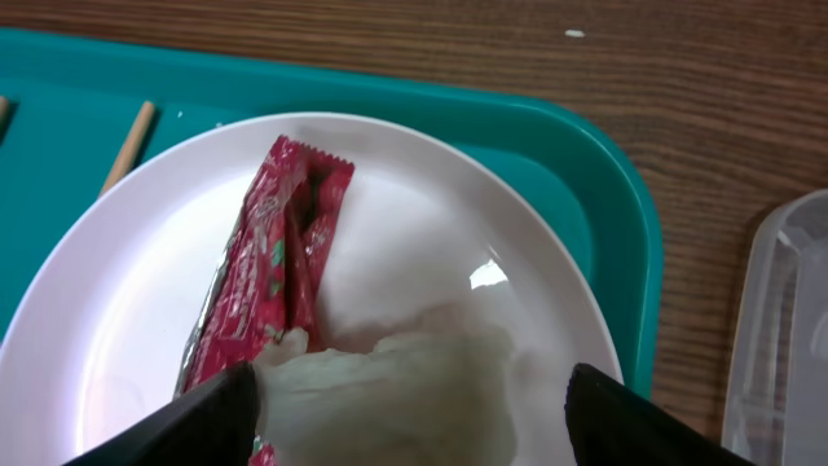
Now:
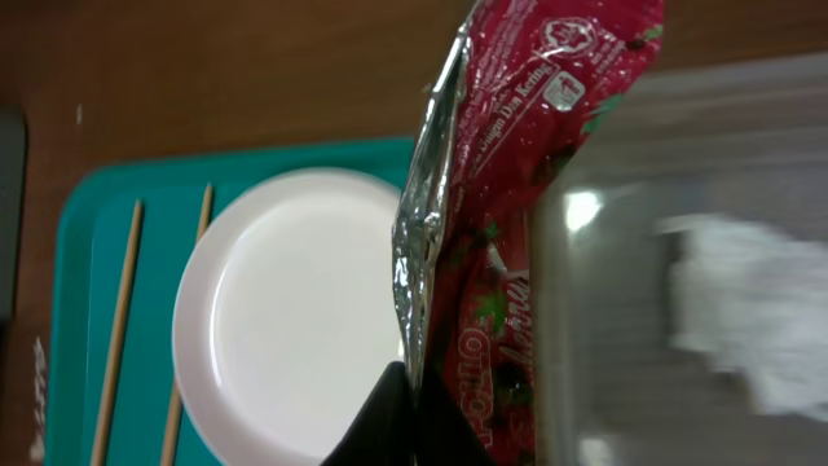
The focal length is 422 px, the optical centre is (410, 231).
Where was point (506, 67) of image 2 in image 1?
moved
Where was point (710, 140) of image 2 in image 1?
out of view
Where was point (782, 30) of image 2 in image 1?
out of view
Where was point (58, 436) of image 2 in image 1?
out of view
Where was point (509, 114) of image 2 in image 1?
moved
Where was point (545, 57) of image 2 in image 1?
moved
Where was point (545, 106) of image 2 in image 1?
moved
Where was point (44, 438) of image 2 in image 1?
out of view
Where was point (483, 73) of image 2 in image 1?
moved
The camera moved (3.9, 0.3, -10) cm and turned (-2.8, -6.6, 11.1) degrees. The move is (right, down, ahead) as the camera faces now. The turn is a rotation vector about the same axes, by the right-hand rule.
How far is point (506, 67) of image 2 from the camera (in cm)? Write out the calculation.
Same point in image 1: it moved, so can't triangulate
Depth by eye: about 8.9 cm
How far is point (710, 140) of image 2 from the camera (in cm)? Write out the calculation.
Same point in image 1: out of view, so can't triangulate
Depth by eye: about 20.9 cm
